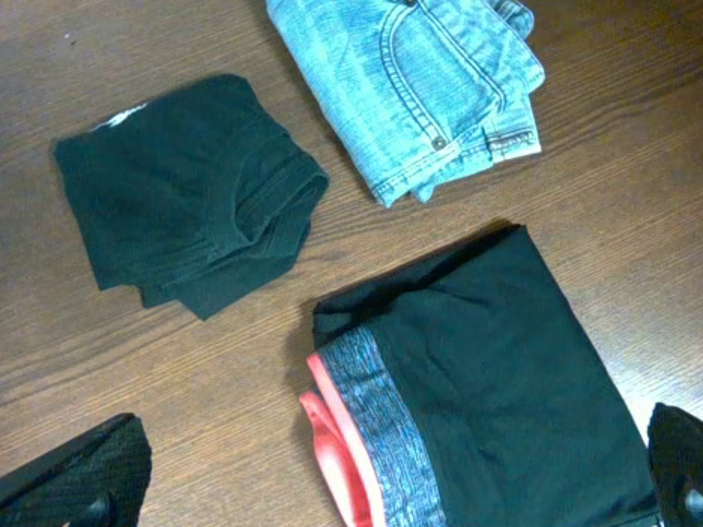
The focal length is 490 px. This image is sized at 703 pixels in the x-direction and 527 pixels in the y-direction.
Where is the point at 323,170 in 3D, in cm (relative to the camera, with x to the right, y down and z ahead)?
(-1.9, -6.7, 35.5)

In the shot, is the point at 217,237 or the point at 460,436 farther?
the point at 217,237

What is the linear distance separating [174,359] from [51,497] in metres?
0.301

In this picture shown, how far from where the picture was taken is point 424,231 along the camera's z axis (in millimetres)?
369

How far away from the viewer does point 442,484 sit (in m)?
0.299

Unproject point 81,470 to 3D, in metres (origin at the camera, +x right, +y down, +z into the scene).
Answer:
(-0.040, 0.031, 0.075)

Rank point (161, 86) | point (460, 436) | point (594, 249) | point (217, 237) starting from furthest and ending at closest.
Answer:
point (161, 86)
point (594, 249)
point (217, 237)
point (460, 436)

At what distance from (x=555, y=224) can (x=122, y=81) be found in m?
0.359

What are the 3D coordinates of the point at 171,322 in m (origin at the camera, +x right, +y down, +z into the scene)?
(-0.129, 0.042, 0.361)

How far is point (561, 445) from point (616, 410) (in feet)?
0.158

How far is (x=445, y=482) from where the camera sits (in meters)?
0.300

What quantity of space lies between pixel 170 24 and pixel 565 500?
0.463 m

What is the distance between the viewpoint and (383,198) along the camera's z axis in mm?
351

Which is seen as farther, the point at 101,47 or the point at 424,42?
the point at 101,47

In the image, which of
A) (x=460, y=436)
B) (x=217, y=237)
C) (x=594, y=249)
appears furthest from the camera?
(x=594, y=249)

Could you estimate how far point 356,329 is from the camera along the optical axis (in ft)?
1.060

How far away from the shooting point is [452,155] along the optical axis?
339 mm

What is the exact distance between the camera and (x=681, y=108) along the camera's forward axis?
0.382 metres

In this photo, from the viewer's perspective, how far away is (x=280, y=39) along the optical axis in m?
0.400

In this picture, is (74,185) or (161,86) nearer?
(74,185)

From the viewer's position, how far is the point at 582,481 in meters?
0.314

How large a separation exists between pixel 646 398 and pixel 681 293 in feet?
0.279

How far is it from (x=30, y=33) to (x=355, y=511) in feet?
1.445
